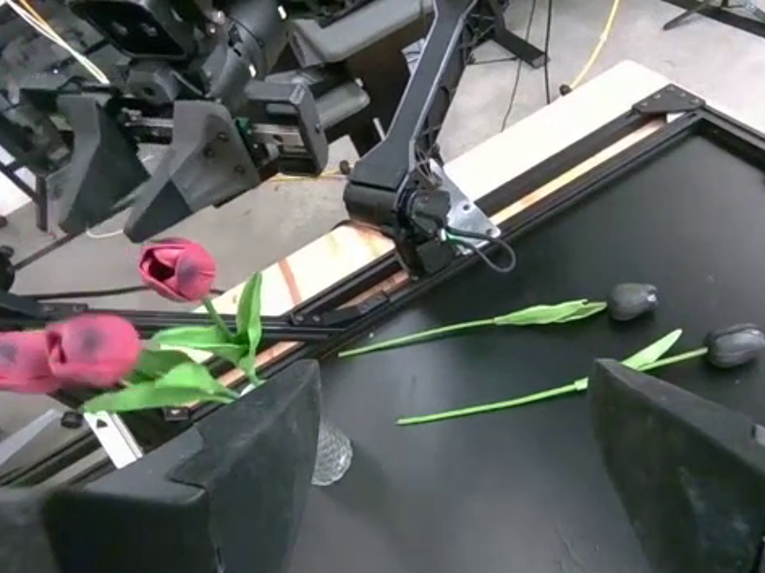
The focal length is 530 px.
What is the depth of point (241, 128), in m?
0.286
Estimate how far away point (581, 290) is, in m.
0.547
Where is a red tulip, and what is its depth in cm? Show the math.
Pixel: (92, 340)
Edge pixels: (93, 314), (93, 384)
Apparent size = 384 - 314 = 70 px
Actual size ≈ 3.2 cm
Distance = focal length · actual size / apparent size = 530 · 3.2 / 70 = 24.2 cm
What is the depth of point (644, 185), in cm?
60.8
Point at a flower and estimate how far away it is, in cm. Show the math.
Pixel: (175, 264)
Edge pixels: (177, 238), (177, 300)
Apparent size = 300 - 238 = 62 px
Actual size ≈ 3.1 cm
Distance = focal length · actual size / apparent size = 530 · 3.1 / 62 = 26.5 cm
